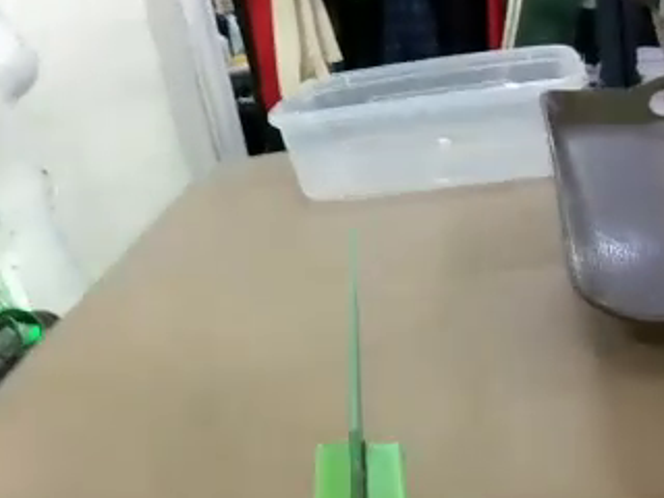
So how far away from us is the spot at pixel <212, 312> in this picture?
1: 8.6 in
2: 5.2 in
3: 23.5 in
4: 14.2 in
3
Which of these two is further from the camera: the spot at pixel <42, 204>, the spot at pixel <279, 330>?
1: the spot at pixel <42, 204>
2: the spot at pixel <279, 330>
1
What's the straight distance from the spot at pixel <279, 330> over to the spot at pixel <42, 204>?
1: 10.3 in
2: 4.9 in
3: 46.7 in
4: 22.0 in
4
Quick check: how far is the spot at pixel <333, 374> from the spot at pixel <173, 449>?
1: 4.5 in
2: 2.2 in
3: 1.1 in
1
